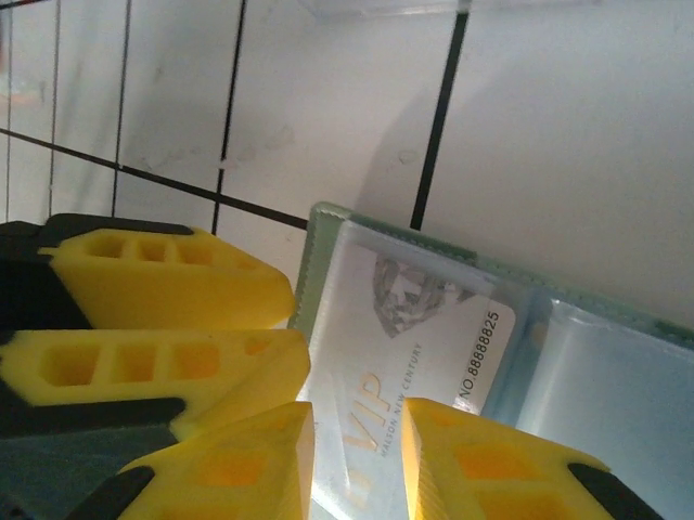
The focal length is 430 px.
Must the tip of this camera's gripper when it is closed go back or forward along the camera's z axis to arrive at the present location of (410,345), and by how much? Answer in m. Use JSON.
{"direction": "forward", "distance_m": 0.031}

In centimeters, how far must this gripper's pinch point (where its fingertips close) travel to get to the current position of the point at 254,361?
2.7

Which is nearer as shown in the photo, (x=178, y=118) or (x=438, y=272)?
(x=438, y=272)

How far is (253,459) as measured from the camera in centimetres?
6.9

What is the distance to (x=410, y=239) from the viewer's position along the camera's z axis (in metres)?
0.130

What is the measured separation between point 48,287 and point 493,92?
0.128 metres

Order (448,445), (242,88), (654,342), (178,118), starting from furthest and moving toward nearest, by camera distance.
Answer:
(178,118) → (242,88) → (654,342) → (448,445)

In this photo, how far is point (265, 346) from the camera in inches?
4.05

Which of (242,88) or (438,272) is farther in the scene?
(242,88)

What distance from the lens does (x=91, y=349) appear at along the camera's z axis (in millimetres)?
89

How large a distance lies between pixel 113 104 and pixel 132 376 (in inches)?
8.48

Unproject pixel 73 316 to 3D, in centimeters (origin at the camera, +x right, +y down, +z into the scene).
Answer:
(-7.4, 1.4, 11.6)

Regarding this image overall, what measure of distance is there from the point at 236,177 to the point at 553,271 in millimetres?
130

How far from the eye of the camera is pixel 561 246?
107 millimetres

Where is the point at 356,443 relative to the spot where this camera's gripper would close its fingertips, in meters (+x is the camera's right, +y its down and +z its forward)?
(0.001, 0.023, 0.045)

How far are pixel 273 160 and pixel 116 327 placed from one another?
0.276 feet

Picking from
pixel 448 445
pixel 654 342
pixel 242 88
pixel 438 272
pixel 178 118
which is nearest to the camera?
pixel 448 445

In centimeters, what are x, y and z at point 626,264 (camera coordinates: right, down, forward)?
(6.5, 0.0, 9.9)

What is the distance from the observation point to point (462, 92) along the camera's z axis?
0.121m

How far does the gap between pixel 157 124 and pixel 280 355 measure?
17.0cm

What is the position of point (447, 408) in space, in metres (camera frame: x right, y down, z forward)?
(0.019, 0.028, 0.083)

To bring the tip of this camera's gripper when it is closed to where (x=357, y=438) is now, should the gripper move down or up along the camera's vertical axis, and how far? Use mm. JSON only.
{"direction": "down", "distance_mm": 22}

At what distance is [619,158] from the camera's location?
3.89 inches

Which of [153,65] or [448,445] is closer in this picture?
[448,445]

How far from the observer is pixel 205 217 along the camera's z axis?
0.648ft

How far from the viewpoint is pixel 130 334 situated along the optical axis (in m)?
0.095
